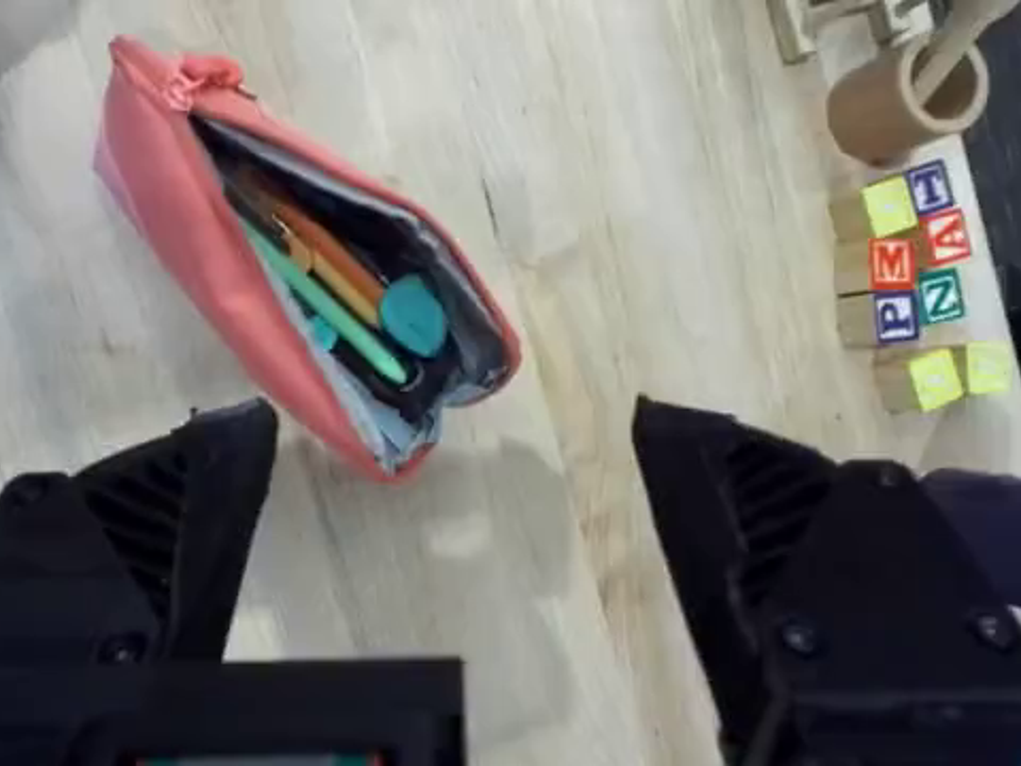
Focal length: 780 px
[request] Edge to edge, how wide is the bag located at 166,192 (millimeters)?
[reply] 90 mm
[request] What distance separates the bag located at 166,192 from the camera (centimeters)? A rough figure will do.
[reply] 32 cm
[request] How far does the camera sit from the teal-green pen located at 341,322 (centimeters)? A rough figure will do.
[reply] 37 cm
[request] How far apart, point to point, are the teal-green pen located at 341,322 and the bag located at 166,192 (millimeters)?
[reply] 97 mm
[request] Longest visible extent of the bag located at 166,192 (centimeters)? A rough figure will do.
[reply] 21 cm
